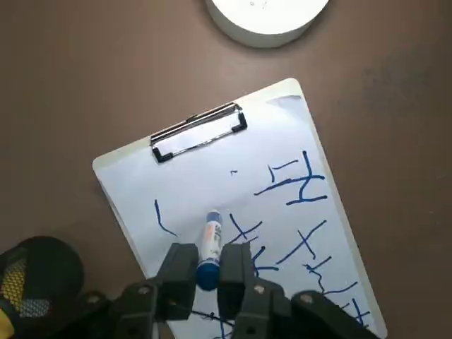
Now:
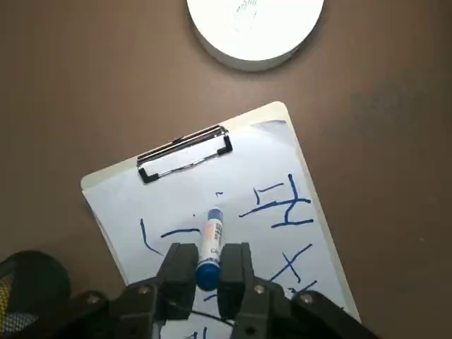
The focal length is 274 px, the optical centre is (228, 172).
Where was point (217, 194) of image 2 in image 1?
[231, 173]
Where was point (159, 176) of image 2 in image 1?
[174, 155]
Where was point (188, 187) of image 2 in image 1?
[202, 166]
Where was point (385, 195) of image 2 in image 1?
[396, 169]
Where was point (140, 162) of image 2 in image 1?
[154, 142]
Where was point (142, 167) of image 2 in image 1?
[155, 147]
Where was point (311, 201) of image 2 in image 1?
[325, 178]
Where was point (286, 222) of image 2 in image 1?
[301, 199]
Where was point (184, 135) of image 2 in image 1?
[198, 114]
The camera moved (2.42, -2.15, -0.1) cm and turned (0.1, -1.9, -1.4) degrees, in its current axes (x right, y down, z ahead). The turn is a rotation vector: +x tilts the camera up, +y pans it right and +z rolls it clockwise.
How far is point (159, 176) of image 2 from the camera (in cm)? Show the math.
Match in image 1: (174, 155)
Lens distortion: small
Without the rotation = (174, 155) rotated by (-0.1, 1.9, 1.4) degrees = (184, 154)
Disparity in x = 184 − 159 = 25 px
Pixels from centre = 184 − 228 = -44 px
Depth = (focal length × move right − pixels from centre × move ahead) / disparity = (274 × 2.42 − (-44) × (-0.1)) / 25 = (663.08 − 4.4) / 25 = 658.68 / 25 = 26.3 cm
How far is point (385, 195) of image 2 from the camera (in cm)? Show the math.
Match in image 1: (396, 169)
Lens distortion: small
Without the rotation = (396, 169) rotated by (-0.1, 1.9, 1.4) degrees = (409, 174)
Disparity in x = 409 − 385 = 24 px
Pixels from centre = 409 − 228 = 181 px
Depth = (focal length × move right − pixels from centre × move ahead) / disparity = (274 × 2.42 − 181 × (-0.1)) / 24 = (663.08 − (-18.1)) / 24 = 681.18 / 24 = 28.4 cm
